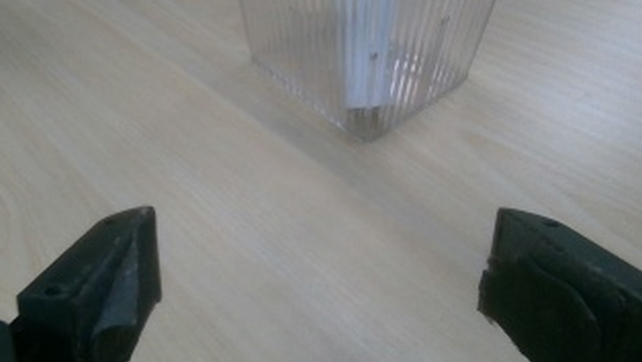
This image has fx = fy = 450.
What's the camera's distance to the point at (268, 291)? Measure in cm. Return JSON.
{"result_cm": 17.2}

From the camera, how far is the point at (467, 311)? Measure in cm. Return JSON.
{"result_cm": 16.7}

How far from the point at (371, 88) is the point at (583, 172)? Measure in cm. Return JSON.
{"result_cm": 10.3}

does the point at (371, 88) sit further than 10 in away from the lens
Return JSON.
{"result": false}

